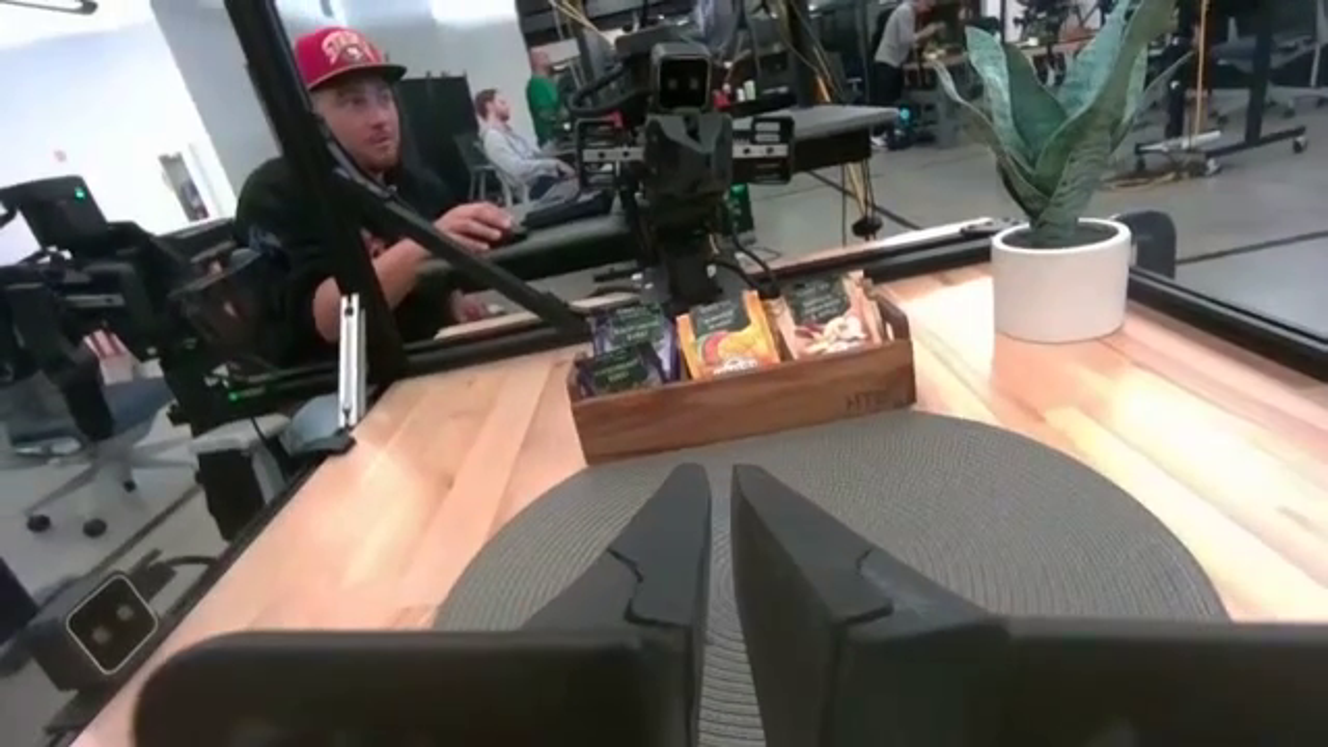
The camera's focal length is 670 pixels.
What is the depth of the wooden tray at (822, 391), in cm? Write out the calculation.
Actual size ≈ 24.2 cm
Edge pixels: (572, 415), (912, 348)
Size in pixels = √((912 − 572)² + (415 − 348)²) = 347 px
Depth = focal length × actual size / size in pixels = 670 × 24.2 / 347 = 46.7 cm
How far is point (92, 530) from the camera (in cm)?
255.0
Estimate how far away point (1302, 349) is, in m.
0.416
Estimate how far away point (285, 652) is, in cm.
3.4
